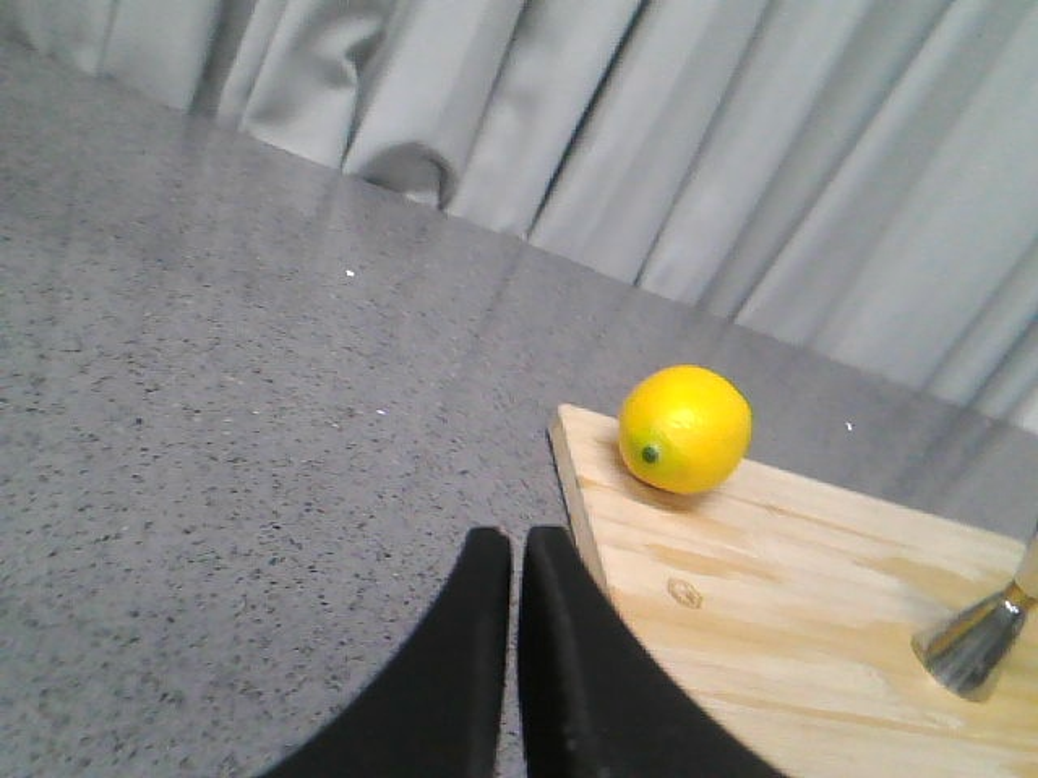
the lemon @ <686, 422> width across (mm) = 67
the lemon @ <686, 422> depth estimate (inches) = 15.5
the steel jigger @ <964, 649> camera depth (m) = 0.383
